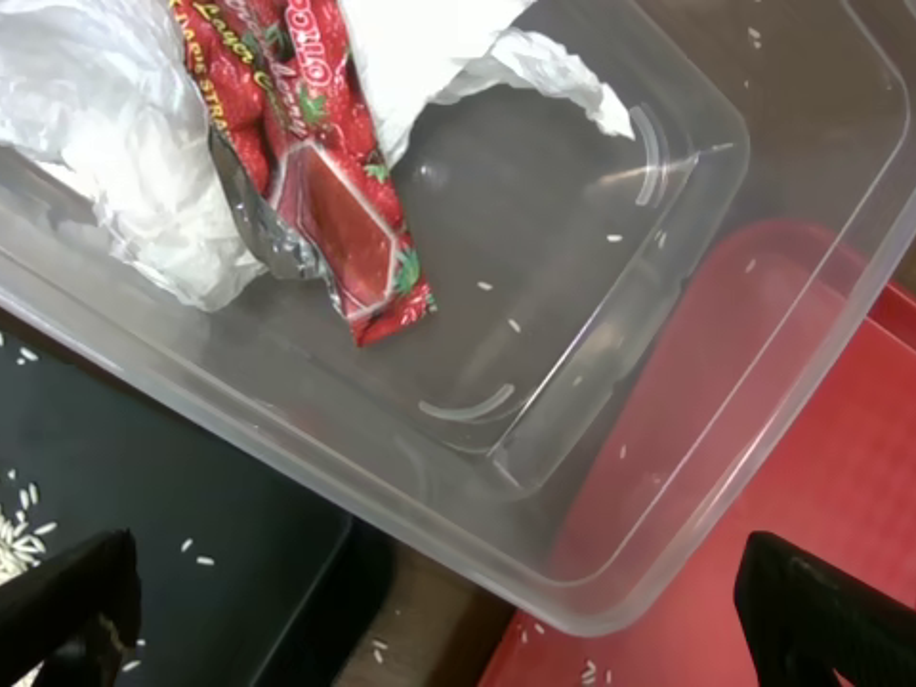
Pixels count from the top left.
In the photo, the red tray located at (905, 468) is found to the right of the gripper.
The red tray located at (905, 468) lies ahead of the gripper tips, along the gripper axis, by 188 millimeters.
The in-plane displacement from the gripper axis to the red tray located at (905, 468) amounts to 241 millimeters to the right and 125 millimeters down.
